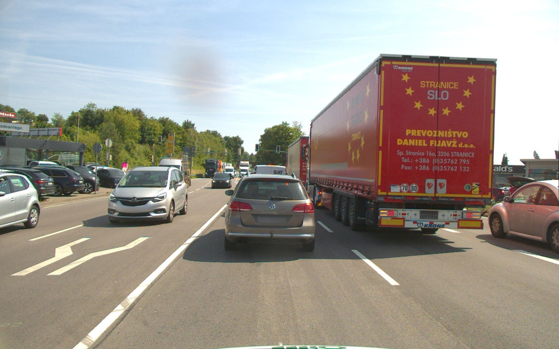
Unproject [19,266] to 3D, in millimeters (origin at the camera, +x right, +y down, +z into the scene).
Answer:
(-4267, 1460, 7576)

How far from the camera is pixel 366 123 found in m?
11.2

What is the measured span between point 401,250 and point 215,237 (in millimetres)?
4173

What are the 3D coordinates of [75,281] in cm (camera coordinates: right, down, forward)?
(-286, 144, 645)

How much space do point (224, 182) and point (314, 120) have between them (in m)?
22.9

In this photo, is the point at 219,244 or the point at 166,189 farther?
the point at 166,189

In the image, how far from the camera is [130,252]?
882cm

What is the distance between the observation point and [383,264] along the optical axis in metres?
7.97

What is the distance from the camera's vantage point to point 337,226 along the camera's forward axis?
13863 millimetres

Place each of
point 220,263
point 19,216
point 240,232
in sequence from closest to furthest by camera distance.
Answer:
point 220,263 < point 240,232 < point 19,216

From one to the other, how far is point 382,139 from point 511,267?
3538 millimetres

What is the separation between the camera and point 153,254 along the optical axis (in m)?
8.66

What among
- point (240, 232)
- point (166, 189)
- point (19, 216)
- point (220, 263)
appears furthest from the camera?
point (166, 189)

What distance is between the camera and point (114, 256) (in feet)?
27.6

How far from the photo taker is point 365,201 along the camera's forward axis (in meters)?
12.6

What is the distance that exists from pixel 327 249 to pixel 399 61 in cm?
413

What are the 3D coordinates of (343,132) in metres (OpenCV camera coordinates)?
(1.85, -1.16, 14.50)

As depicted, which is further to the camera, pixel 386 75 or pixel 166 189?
pixel 166 189

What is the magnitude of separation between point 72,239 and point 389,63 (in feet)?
26.0

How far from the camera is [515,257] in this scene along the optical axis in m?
8.98

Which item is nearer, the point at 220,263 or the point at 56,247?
the point at 220,263

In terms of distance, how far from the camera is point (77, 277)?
6.73 m

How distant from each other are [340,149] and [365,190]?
12.2 ft
